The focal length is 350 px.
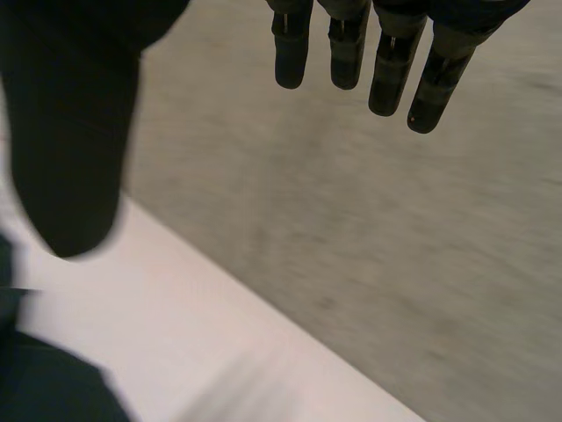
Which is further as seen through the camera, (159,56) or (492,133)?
(159,56)

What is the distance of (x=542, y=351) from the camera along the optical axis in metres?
0.541

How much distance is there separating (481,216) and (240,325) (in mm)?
438

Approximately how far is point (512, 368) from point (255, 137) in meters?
0.605

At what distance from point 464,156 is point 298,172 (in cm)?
29.1

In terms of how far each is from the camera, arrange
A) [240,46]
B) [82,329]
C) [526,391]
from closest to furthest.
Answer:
1. [82,329]
2. [526,391]
3. [240,46]

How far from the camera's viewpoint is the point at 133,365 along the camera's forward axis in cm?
39.5

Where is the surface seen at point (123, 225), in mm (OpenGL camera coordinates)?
(-309, -35, -690)

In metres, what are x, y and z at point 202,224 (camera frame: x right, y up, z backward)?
(-0.164, -0.036, -0.754)

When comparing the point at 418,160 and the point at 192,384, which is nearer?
the point at 192,384

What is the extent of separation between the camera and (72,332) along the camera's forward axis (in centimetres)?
39.5

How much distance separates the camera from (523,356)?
0.550 m

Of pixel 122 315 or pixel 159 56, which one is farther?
pixel 159 56

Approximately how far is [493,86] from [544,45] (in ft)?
0.278

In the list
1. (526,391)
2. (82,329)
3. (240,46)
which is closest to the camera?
(82,329)

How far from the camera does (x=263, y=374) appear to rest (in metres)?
0.499

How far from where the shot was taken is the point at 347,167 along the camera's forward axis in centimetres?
64.0

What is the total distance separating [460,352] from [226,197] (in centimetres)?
51.9

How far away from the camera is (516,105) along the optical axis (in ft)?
1.765

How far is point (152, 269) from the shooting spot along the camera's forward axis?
60.0 centimetres

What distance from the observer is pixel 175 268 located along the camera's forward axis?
2.104 feet

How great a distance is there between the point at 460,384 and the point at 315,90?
22.85 inches

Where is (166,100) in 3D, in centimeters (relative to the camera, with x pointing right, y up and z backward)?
(-25.1, 24.2, -77.8)
